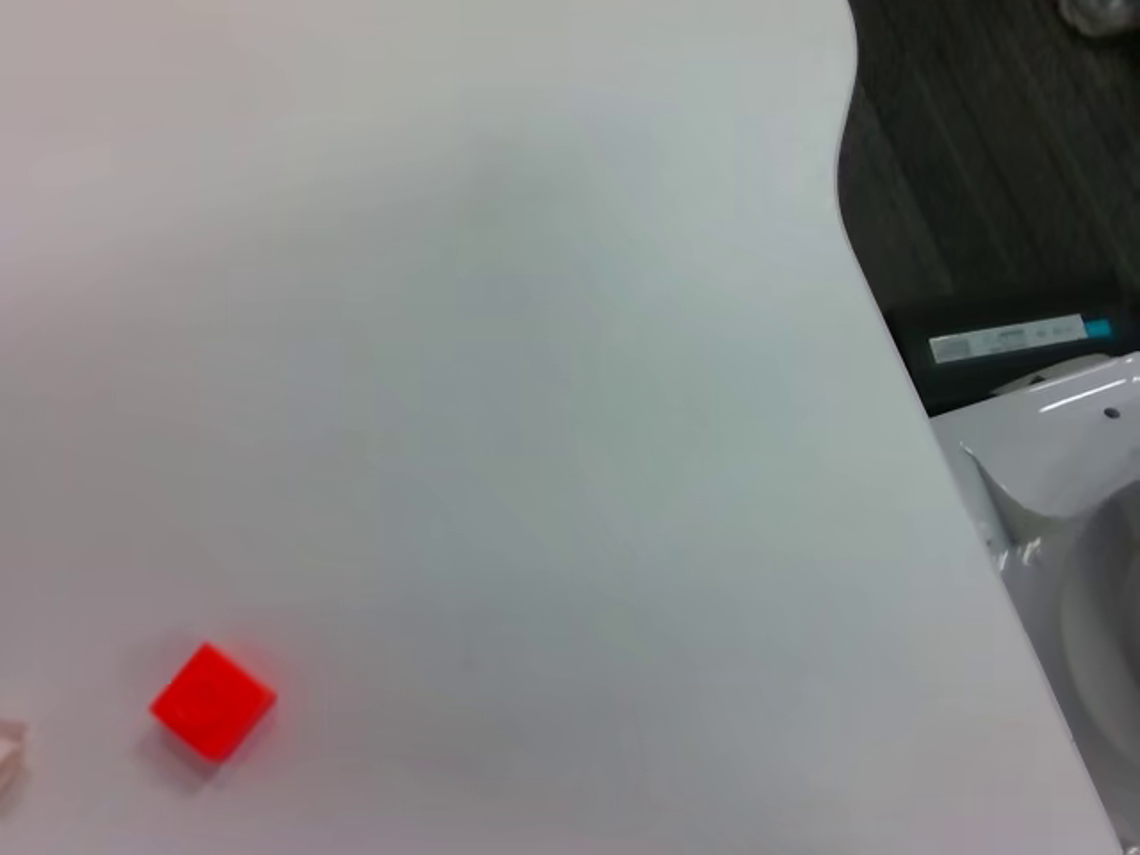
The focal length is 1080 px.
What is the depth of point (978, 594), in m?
0.217
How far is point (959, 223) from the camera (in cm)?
113.4
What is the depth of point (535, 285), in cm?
23.7
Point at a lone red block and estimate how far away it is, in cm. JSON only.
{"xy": [211, 700], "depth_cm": 20.2}
